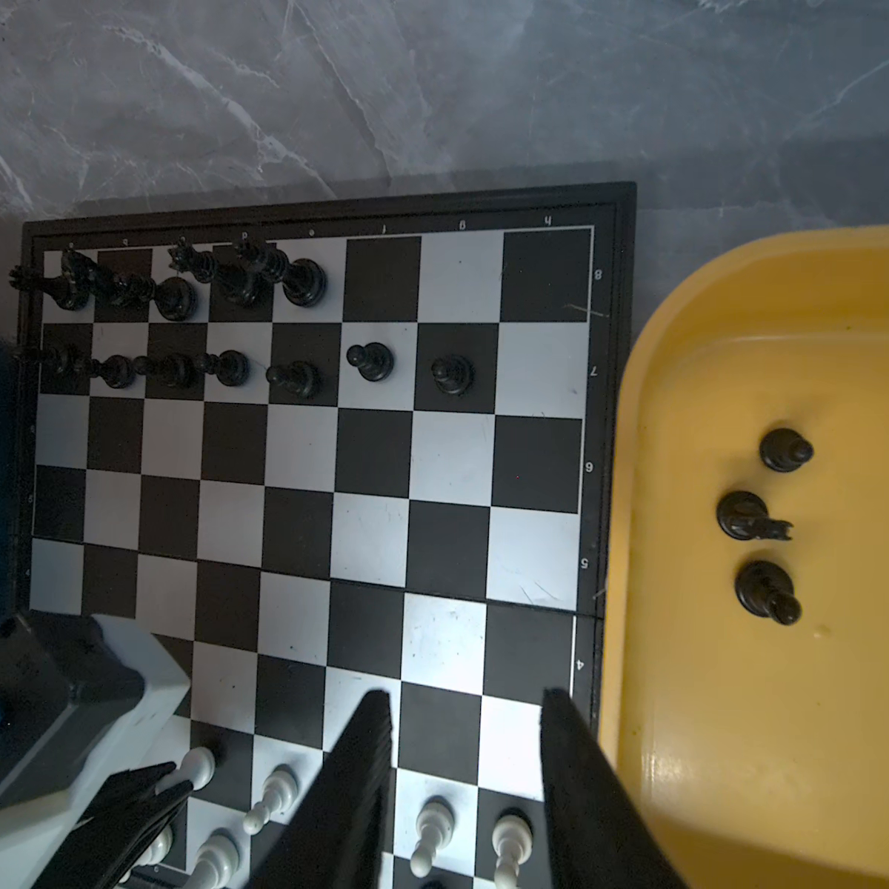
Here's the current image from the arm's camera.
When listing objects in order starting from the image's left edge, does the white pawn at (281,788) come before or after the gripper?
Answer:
Before.
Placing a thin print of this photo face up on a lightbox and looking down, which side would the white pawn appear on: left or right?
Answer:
Left.
